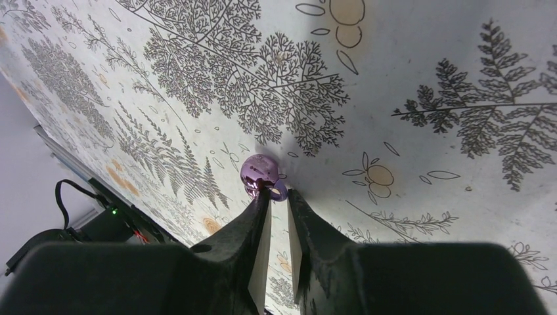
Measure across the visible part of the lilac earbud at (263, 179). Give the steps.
Physical span ≈ 1.8 cm
Endpoints: (245, 186), (278, 174)
Span in pixels = √((278 − 245)² + (186 − 174)²) = 35 px
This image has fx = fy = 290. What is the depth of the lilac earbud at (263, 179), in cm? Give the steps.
Depth = focal length × physical span / span in pixels = 290 × 1.8 / 35 = 14.9 cm
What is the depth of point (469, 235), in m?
0.100
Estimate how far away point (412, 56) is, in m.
0.077
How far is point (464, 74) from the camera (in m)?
0.072
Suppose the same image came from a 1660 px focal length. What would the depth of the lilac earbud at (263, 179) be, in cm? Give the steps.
Depth = focal length × physical span / span in pixels = 1660 × 1.8 / 35 = 85.4 cm
